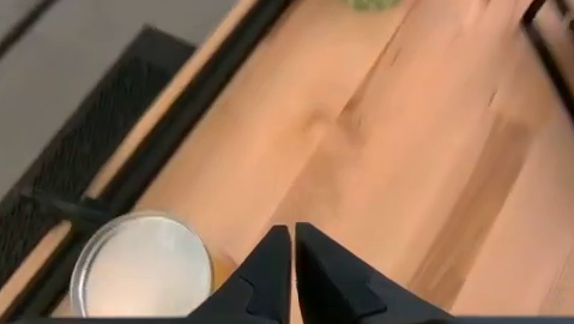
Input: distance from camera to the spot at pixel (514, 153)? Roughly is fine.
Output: Approx. 29 cm.
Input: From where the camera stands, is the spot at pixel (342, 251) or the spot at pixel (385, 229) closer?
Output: The spot at pixel (342, 251).
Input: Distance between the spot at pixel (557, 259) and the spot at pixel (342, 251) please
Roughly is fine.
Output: Approx. 24 cm.
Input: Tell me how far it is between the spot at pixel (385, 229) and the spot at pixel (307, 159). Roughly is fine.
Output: Approx. 8 cm.
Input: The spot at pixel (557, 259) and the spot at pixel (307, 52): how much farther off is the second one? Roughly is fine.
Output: Approx. 8 cm.
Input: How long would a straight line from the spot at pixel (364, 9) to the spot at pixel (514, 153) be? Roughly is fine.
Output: Approx. 17 cm.
